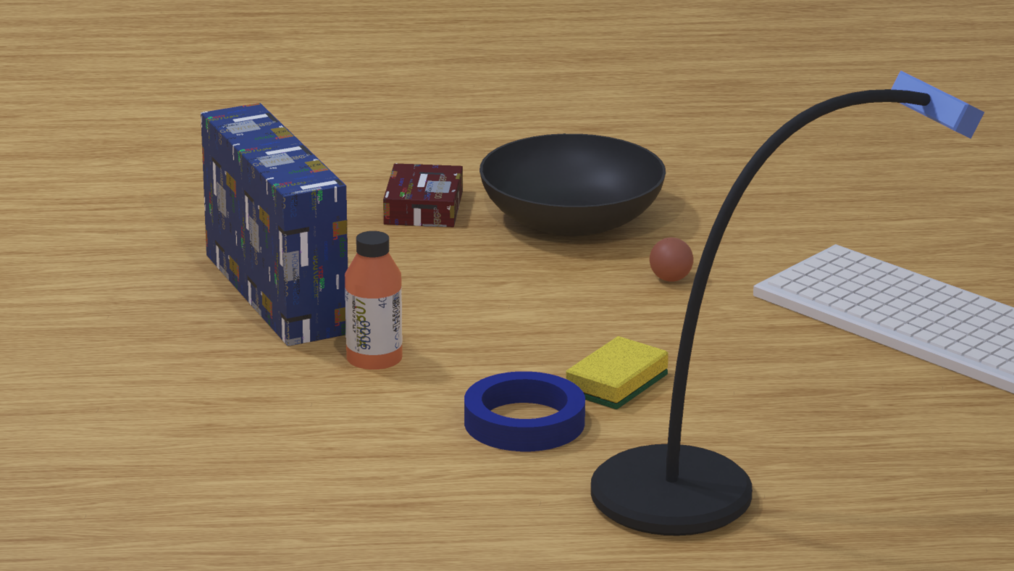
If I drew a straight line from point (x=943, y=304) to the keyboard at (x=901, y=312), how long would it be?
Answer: Straight line: 0.05 m.
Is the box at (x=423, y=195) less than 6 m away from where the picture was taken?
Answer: Yes.
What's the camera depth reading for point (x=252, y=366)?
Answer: Approximately 2.80 m.
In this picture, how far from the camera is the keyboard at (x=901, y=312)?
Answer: I'd estimate 2.87 m.
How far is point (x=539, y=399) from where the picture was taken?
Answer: Approximately 2.73 m.
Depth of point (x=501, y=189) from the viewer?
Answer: 3.11 m, roughly.
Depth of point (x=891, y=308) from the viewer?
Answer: 2.87 m.
